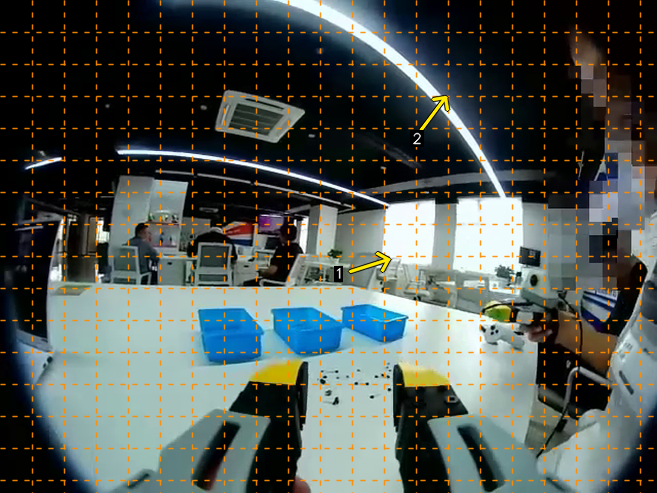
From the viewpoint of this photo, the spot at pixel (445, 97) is 1.44 m away.
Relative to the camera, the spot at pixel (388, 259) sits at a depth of 4.86 m.
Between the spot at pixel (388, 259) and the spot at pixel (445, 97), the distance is 3.73 m.
